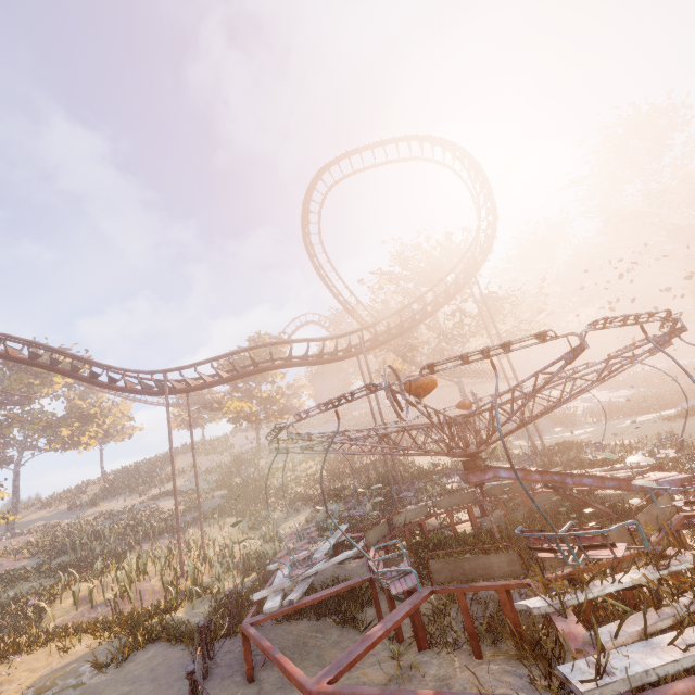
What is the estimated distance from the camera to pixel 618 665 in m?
3.10

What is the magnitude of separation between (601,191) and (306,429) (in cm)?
6493

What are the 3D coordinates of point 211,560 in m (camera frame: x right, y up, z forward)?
(-6.20, -9.70, 15.80)

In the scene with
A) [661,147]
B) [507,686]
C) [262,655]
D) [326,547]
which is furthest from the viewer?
[661,147]

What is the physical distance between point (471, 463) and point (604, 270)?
5729 cm

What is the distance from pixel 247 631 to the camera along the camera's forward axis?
6.21 m

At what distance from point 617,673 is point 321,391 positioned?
67.5m

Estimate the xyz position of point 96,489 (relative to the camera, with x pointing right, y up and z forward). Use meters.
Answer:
(-35.43, -19.97, 48.97)

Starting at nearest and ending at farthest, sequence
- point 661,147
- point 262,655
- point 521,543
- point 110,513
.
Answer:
point 262,655 < point 521,543 < point 110,513 < point 661,147

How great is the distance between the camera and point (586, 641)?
143 inches

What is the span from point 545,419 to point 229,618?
34323mm

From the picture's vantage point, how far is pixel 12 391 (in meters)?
36.5

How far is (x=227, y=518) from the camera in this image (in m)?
25.7

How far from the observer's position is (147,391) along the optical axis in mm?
18578

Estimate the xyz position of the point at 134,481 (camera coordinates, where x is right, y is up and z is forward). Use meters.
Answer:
(-29.32, -18.43, 47.75)

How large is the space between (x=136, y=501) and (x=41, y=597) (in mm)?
25746

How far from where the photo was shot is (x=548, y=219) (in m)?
56.3

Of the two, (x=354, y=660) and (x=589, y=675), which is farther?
(x=354, y=660)

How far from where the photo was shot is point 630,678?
9.69 ft

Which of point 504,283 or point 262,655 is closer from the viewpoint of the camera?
point 262,655

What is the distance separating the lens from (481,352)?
201 inches

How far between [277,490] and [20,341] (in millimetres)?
21088

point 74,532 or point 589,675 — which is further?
point 74,532
